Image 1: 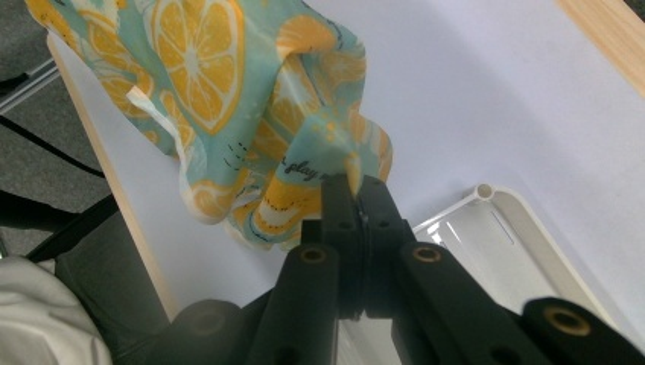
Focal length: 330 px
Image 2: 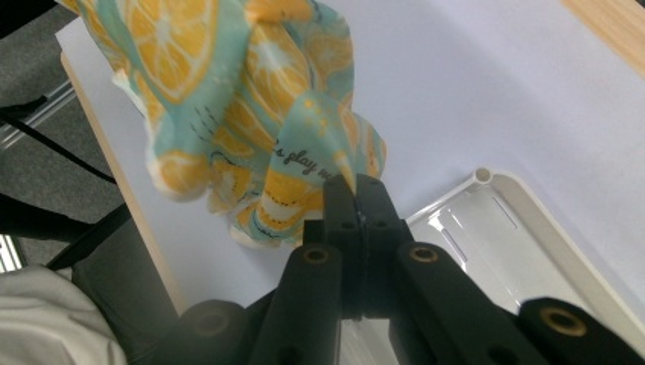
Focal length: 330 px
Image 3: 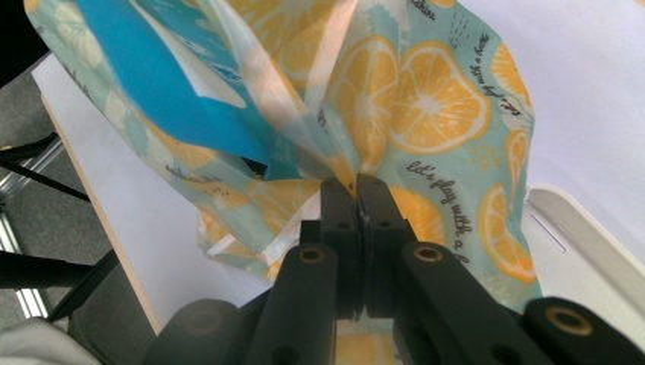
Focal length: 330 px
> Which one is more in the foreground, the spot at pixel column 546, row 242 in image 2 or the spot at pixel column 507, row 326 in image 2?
the spot at pixel column 507, row 326 in image 2
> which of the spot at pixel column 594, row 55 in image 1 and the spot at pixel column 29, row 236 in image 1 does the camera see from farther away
the spot at pixel column 29, row 236 in image 1
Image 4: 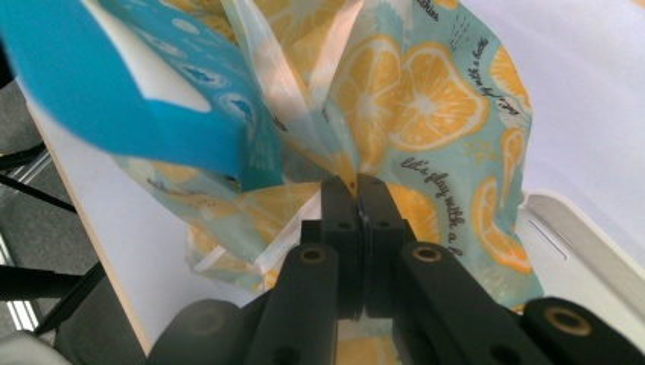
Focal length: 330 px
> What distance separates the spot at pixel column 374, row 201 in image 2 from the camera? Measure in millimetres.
approximately 94 mm
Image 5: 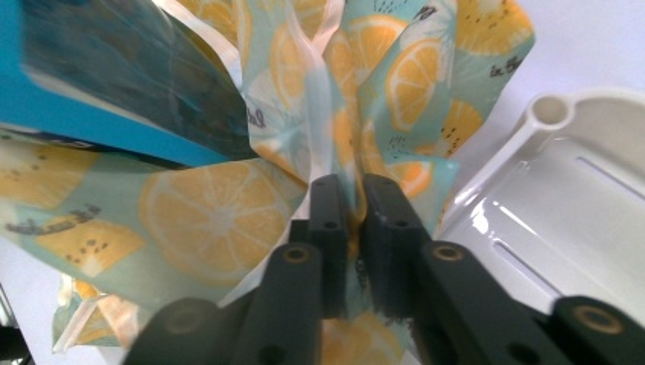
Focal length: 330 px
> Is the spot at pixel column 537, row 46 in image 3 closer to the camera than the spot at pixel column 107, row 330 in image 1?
yes
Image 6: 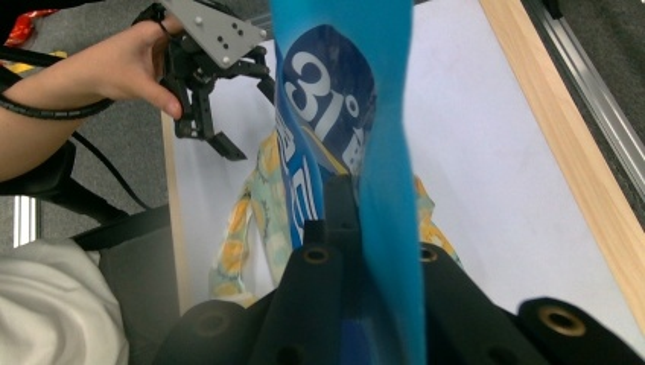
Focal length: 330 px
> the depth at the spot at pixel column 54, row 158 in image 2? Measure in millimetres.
approximately 1196 mm
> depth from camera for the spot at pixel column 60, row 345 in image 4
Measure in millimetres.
approximately 438 mm
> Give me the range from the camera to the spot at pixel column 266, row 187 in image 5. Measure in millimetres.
approximately 122 mm
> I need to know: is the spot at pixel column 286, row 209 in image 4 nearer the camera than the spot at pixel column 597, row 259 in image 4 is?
yes
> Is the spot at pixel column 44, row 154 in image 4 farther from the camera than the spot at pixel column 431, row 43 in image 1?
yes
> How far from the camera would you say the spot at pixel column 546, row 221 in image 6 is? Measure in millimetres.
approximately 405 mm
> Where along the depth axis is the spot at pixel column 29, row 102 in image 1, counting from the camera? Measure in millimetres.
approximately 1164 mm
